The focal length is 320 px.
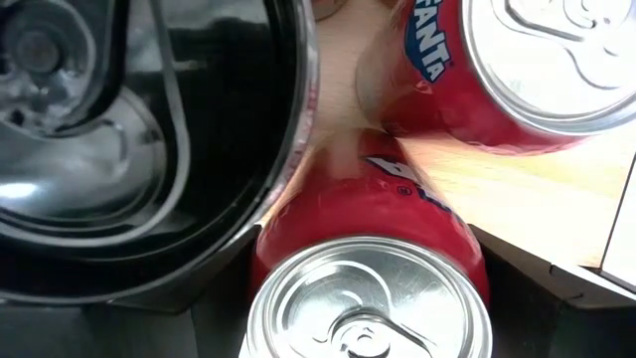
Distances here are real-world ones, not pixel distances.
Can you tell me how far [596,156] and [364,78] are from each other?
0.151 meters

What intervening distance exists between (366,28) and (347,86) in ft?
0.108

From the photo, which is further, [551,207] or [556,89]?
[551,207]

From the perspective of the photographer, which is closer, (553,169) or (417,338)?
(417,338)

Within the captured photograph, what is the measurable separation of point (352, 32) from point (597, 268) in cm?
21.3

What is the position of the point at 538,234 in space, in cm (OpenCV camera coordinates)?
(13.4, 3.2, 19.7)

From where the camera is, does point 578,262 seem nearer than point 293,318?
No

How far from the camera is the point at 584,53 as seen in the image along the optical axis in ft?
0.235

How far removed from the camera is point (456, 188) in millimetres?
192

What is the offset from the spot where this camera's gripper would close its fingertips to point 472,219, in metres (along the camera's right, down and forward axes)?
(0.082, 0.003, 0.085)

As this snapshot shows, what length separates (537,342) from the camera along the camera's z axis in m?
0.066

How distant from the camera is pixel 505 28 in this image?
71mm

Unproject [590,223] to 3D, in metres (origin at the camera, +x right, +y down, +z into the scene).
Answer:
(0.168, 0.026, 0.198)

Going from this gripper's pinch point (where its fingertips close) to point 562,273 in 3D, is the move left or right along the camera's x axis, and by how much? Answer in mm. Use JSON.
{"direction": "right", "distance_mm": 42}

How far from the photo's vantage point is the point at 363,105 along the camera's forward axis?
179mm

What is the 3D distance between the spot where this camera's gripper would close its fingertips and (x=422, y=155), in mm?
99

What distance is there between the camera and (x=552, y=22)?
7.0 cm

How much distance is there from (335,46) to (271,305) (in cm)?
15.1

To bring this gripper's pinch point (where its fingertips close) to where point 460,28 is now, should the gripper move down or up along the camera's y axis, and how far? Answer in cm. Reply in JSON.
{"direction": "up", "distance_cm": 5.4}

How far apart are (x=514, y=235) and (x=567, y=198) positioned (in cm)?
3.9

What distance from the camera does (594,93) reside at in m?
0.073

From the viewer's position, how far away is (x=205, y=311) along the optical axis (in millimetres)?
68

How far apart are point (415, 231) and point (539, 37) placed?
0.168 ft

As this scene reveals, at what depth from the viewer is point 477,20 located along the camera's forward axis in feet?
0.231

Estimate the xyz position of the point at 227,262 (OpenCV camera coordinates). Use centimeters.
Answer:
(-2.3, 1.9, 7.8)
